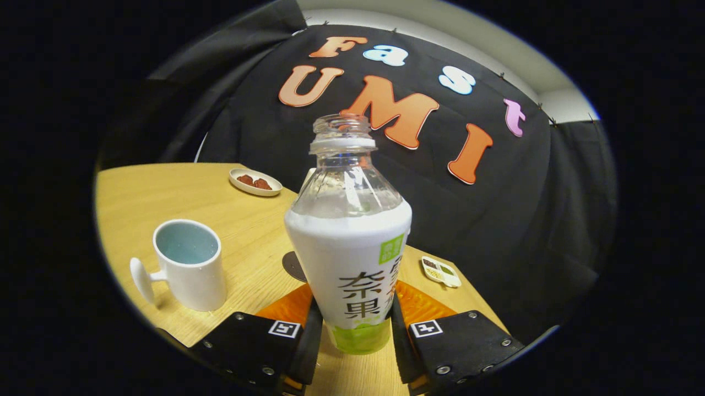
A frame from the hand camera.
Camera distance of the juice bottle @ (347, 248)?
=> 6.8 centimeters.
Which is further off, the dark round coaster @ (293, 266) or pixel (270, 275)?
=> The dark round coaster @ (293, 266).
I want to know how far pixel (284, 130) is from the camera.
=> 68.8 centimeters.
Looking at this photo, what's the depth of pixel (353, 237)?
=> 6.7 centimeters.
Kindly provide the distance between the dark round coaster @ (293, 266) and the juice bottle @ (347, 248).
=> 24.0 centimeters.
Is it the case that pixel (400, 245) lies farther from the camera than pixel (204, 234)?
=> No.
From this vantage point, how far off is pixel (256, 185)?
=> 49.4 centimeters.
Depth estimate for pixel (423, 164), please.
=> 65.3 centimeters.
